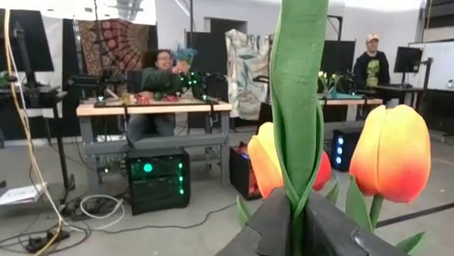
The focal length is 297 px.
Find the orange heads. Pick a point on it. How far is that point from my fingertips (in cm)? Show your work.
Where the fingertips would meet: pixel (295, 203), depth ≈ 11.0 cm
Orange heads: pixel (390, 154), depth ≈ 12.4 cm
Forward = object depth − fingertip depth = 12.4 − 11.0 = 1.4 cm
Right of the fingertips ≈ 4.1 cm
Down from the fingertips ≈ -1.8 cm
Total distance = √(forward² + right² + down²) = √(1.4² + 4.1² + (-1.8)²) = 4.7 cm
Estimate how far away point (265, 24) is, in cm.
445.5
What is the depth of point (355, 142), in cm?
337.5
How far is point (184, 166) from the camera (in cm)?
251.9
